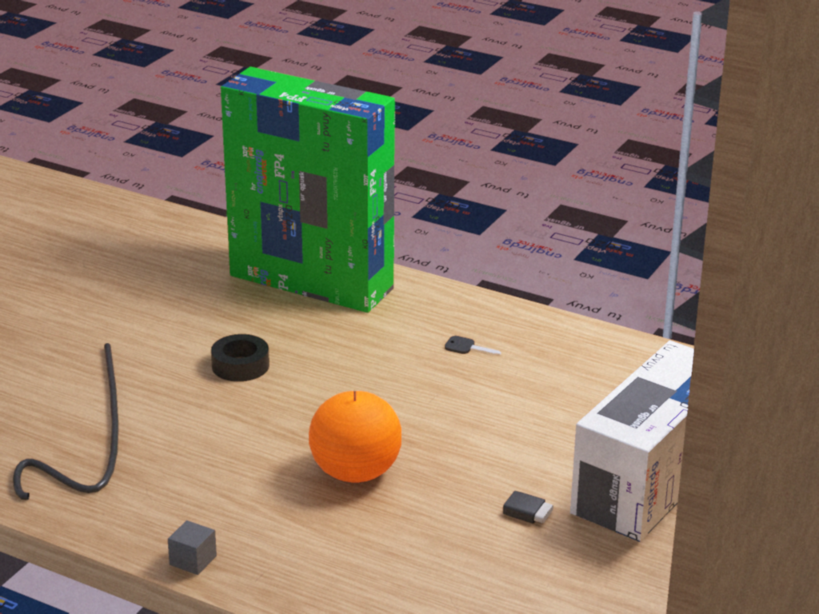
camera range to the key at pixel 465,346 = 5.6 feet
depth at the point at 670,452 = 4.8 feet
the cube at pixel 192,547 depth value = 4.6 feet
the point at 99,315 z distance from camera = 5.8 feet
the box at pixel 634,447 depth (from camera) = 4.6 feet
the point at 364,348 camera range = 5.6 feet
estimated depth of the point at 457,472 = 5.0 feet
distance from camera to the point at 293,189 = 5.7 feet
